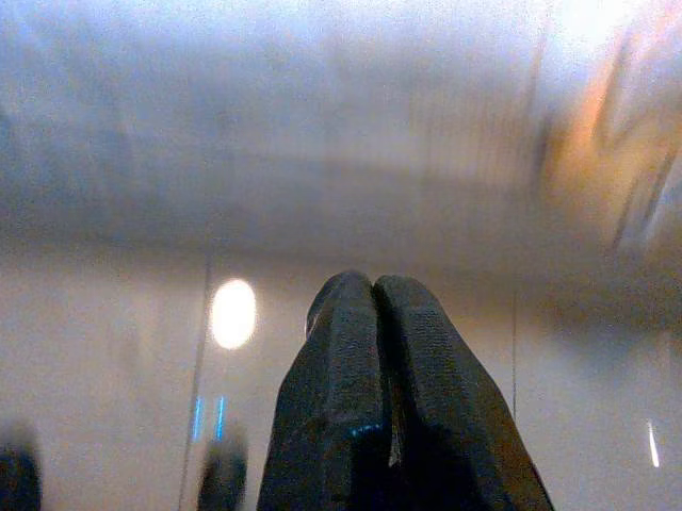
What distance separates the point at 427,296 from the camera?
0.083 metres
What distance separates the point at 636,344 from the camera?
0.859 metres
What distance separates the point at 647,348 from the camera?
0.862 metres
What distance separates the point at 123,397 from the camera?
0.673 metres
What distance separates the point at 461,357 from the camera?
0.068 metres
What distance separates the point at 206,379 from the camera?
0.694 metres
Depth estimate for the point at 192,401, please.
0.686 metres
